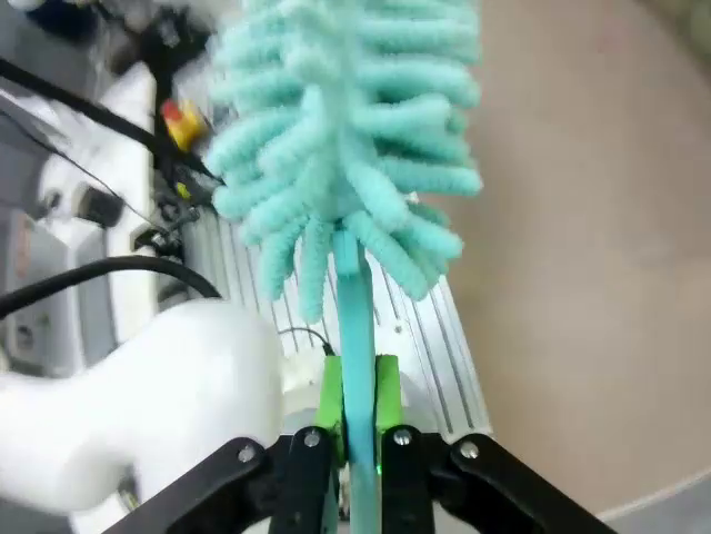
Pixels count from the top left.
Query: Tell me the distance from the camera to the surface at (658, 308).
Result: 32.6 cm
Query: How far away does the surface at (53, 273) sit from the point where this was shot?
Result: 76.4 cm
Query: Depth-wise, the surface at (537, 228) or the surface at (397, 272): which comes first?
Result: The surface at (397, 272)
Query: Which is nearer to the camera, would you say: the surface at (501, 61) or the surface at (447, 18)?
Result: The surface at (447, 18)
Query: What's the camera depth reading for the surface at (596, 472)?
Result: 32.5 cm
Query: Tell me how far it is between the surface at (537, 228) and the surface at (658, 308).
Result: 15.8 cm
